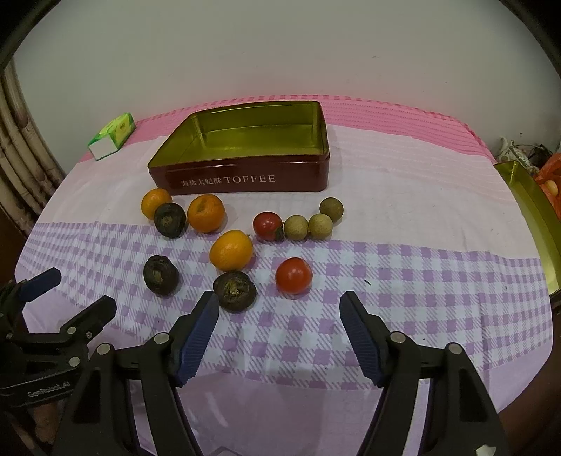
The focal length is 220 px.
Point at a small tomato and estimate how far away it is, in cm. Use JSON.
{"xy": [268, 225], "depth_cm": 20.0}
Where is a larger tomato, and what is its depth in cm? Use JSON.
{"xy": [293, 275], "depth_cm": 16.5}
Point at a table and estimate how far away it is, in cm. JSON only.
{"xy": [420, 168], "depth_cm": 26.4}
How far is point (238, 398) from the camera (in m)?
0.134
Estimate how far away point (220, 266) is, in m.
0.180
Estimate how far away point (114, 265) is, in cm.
21.6
